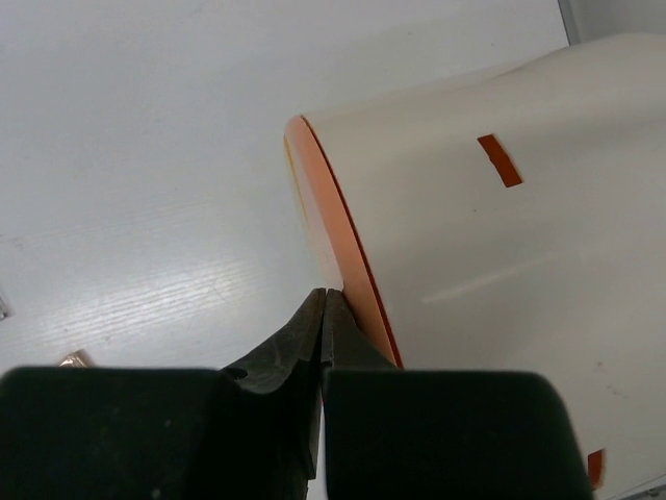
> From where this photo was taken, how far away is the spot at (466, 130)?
15 cm
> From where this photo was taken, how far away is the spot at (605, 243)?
13 cm
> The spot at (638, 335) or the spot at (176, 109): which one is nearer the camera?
The spot at (638, 335)
